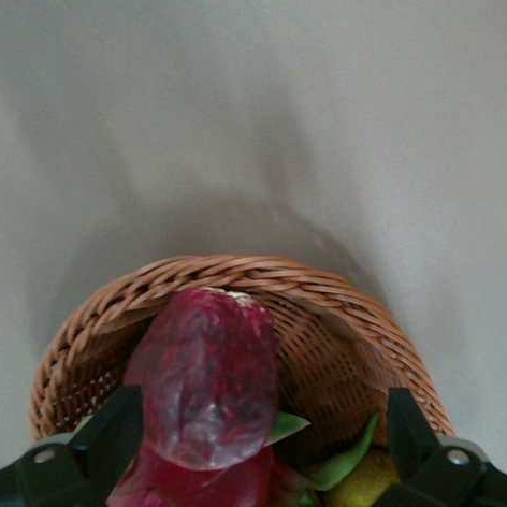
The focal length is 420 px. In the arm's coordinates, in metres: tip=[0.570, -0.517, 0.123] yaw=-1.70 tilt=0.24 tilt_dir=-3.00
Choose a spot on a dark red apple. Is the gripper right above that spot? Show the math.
Dark red apple: at (207, 378)
Spot straight below the gripper: (264, 340)
Error right in the picture ≈ -0.026 m
Error up in the picture ≈ 0.000 m
Picture right, in the arm's axes = (cos(yaw), sin(yaw)) = (cos(-1.70), sin(-1.70)) = (-0.129, -0.992)
Picture up, in the arm's axes = (-sin(yaw), cos(yaw)) = (0.992, -0.129)
Move = error right × picture right + error up × picture up = -0.026 × (-0.129, -0.992) + 0.000 × (0.992, -0.129) = (0.003, 0.026) m
Goal = tip + move = (0.570, -0.517) + (0.003, 0.026) = (0.573, -0.491) m
Distance to move = √(0.003² + 0.026²) = 0.026 m
Lined up (within 0.02 m)? 0.026 ≥ 0.02, so no
